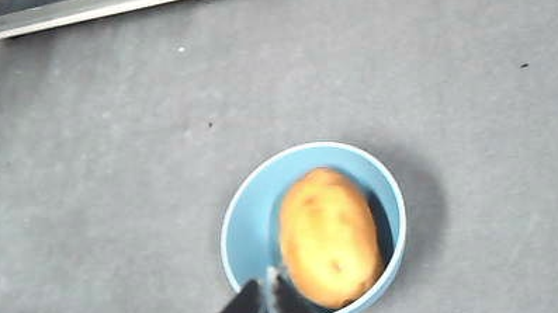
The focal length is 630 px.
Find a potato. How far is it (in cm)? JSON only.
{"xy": [326, 228], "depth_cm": 38.1}
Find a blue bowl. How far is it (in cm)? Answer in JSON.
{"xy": [249, 242], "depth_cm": 42.4}
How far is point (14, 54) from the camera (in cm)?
68.0
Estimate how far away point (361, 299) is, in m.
0.366
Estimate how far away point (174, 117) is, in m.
0.552
